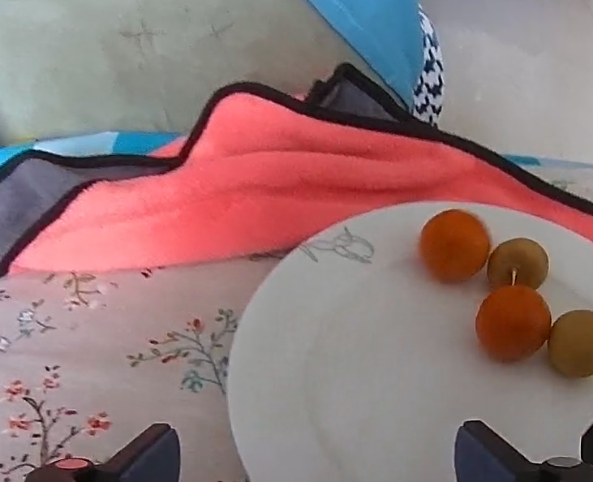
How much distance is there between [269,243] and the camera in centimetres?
30.0

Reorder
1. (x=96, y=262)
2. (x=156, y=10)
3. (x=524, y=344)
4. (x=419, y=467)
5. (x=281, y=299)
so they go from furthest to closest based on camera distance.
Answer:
(x=156, y=10) → (x=96, y=262) → (x=281, y=299) → (x=524, y=344) → (x=419, y=467)

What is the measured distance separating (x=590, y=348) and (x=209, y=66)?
10.76 inches

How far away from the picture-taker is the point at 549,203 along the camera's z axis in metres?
0.304

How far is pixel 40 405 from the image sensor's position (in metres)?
0.236

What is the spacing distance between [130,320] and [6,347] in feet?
0.206

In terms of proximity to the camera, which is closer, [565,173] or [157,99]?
[565,173]

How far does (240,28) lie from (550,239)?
0.213 m

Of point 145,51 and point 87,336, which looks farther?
point 145,51

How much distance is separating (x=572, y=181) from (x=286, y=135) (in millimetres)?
180

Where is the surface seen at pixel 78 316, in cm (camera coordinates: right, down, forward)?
(-10.4, 3.5, 27.3)

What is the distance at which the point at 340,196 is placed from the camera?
30.7 cm

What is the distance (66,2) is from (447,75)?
91.4cm

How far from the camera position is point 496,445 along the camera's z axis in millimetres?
114

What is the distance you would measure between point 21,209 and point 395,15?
0.775 feet

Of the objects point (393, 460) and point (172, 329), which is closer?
point (393, 460)

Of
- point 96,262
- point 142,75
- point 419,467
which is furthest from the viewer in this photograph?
point 142,75

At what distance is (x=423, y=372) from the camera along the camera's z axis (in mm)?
242

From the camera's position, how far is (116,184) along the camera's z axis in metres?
0.281

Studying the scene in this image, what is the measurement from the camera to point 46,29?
0.363 meters

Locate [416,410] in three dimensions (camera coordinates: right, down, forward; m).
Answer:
(0.047, 0.066, 0.229)

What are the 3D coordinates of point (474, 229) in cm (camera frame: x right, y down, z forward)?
(8.2, -0.6, 27.2)

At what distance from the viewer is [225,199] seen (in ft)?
0.978
